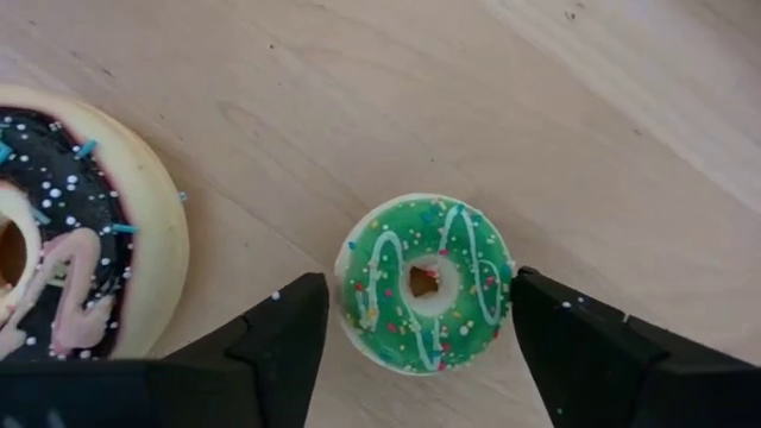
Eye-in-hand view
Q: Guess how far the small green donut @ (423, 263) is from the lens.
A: 10.1 centimeters.
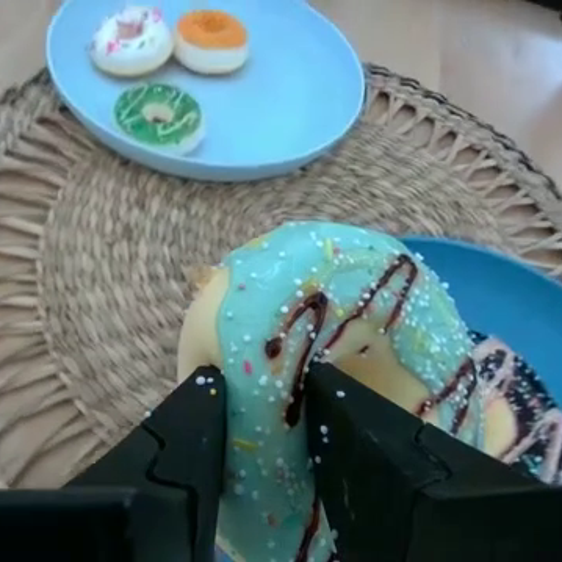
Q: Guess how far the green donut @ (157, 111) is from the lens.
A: 26.3 centimeters.
